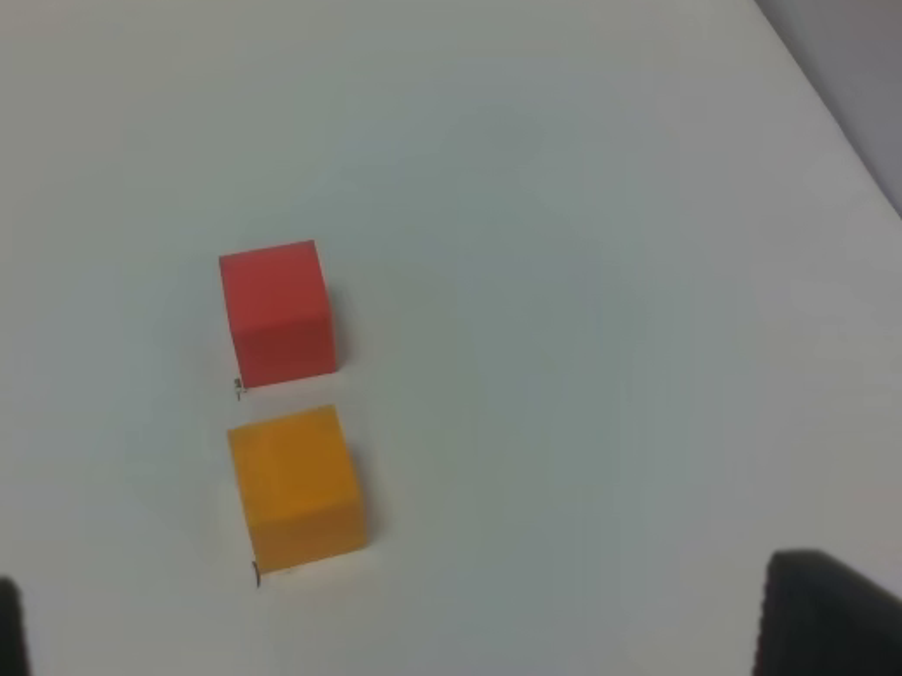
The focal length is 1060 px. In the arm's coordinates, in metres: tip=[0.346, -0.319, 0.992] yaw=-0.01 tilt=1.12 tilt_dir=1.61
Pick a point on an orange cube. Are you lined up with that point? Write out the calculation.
Orange cube: at (298, 480)
Where the gripper would land, going straight down: below the picture
Gap right in the picture ≈ -0.032 m
Gap up in the picture ≈ 0.155 m
Picture right, in the arm's axes = (cos(yaw), sin(yaw)) = (cos(-0.01), sin(-0.01)) = (1.000, -0.010)
Picture up, in the arm's axes = (-sin(yaw), cos(yaw)) = (0.010, 1.000)
Move = gap right * picture right + gap up * picture up = -0.032 * (1.000, -0.010) + 0.155 * (0.010, 1.000) = (-0.030, 0.155) m
New position = tip + move = (0.346, -0.319) + (-0.030, 0.155) = (0.316, -0.164) m
Distance to move = sqrt((-0.030)^2 + 0.155^2) = 0.158 m
Lined up (within 0.02 m)? 0.158 >= 0.02, so no
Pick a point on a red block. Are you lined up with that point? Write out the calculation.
Red block: at (273, 289)
Where the gripper would land, going straight down: below the picture
Gap right in the picture ≈ -0.041 m
Gap up in the picture ≈ 0.242 m
Picture right, in the arm's axes = (cos(yaw), sin(yaw)) = (cos(-0.01), sin(-0.01)) = (1.000, -0.010)
Picture up, in the arm's axes = (-sin(yaw), cos(yaw)) = (0.010, 1.000)
Move = gap right * picture right + gap up * picture up = -0.041 * (1.000, -0.010) + 0.242 * (0.010, 1.000) = (-0.039, 0.242) m
New position = tip + move = (0.346, -0.319) + (-0.039, 0.242) = (0.307, -0.077) m
Distance to move = sqrt((-0.039)^2 + 0.242^2) = 0.245 m
Lined up (within 0.02 m)? 0.245 >= 0.02, so no
